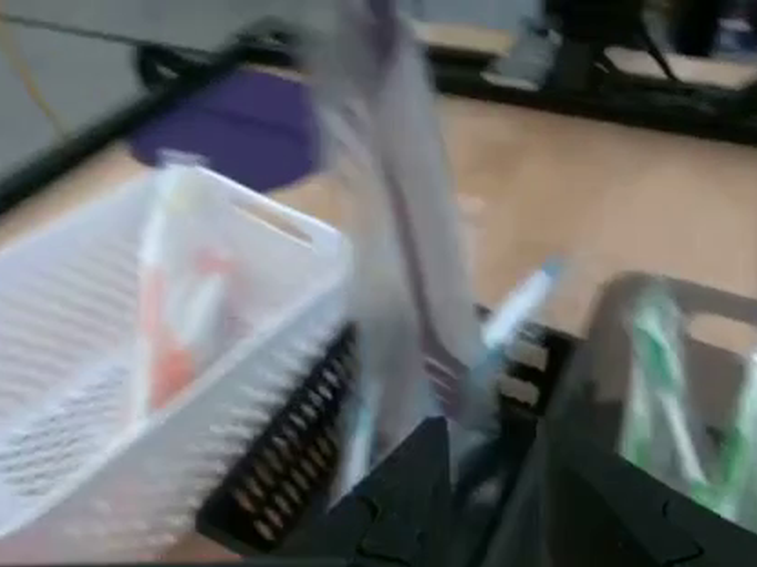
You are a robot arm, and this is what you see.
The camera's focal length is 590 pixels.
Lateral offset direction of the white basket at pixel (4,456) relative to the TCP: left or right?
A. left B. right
A.
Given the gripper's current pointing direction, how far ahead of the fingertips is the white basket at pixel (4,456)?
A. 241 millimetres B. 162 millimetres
B.
